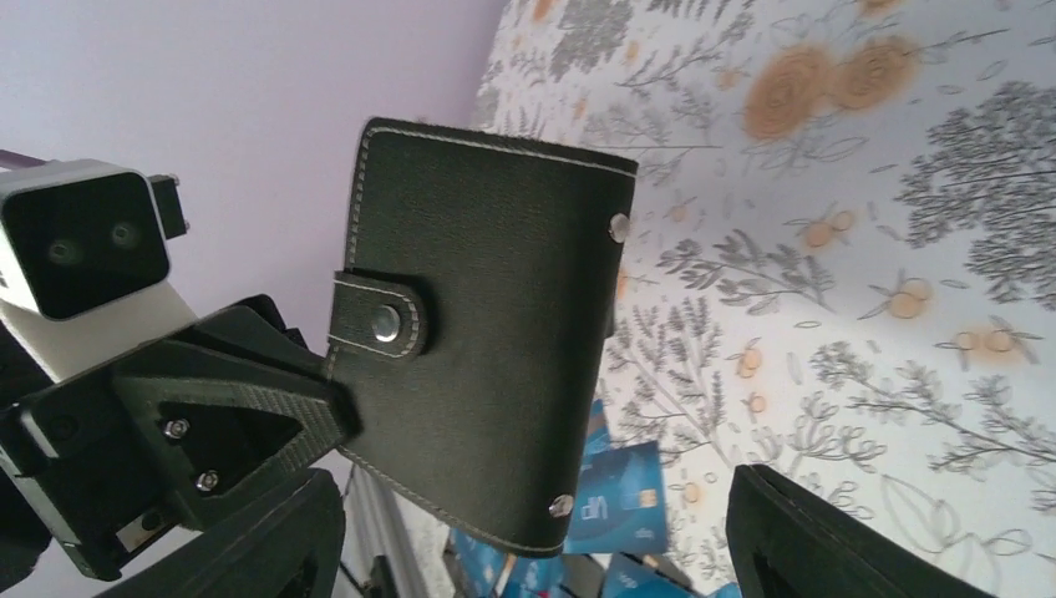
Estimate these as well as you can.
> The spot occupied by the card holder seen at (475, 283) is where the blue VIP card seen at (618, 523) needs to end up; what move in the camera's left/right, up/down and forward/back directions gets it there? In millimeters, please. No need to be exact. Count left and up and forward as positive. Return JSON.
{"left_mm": 62, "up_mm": 124, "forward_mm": -145}
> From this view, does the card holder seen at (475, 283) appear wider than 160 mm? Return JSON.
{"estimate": false}
